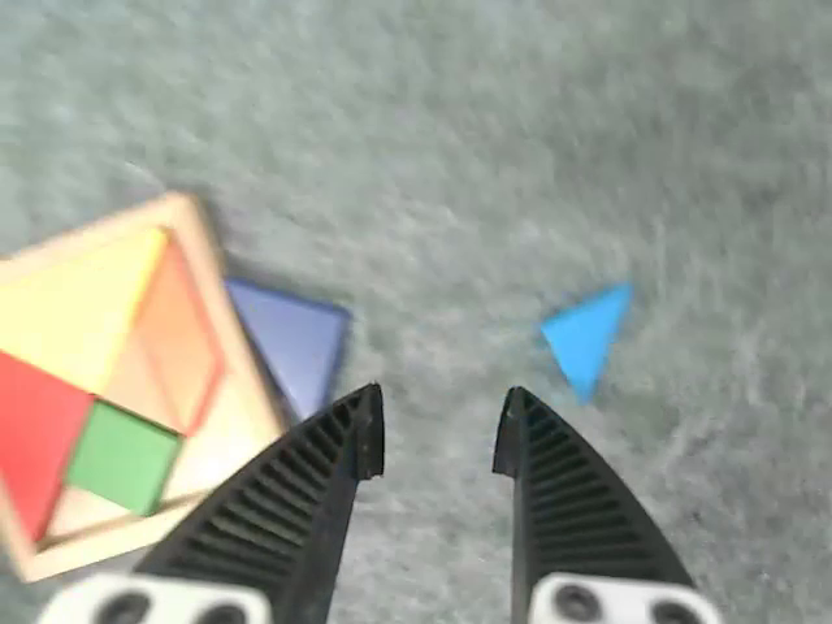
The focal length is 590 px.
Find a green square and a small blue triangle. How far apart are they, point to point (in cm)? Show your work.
Green square: pixel (122, 460), depth ≈ 23.0 cm
Small blue triangle: pixel (581, 332), depth ≈ 21.1 cm
Gap in the image plane ≈ 18.0 cm
Depth gap = 23.0 - 21.1 = 1.9 cm
Distance = sqrt(gap in the image plane^2 + depth gap^2) = sqrt(18.0^2 + 1.9^2) = 18.1 cm
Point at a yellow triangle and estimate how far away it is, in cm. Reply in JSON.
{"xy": [65, 312], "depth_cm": 22.7}
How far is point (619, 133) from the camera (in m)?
0.206
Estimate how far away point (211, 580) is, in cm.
7.8
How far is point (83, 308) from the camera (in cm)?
22.5
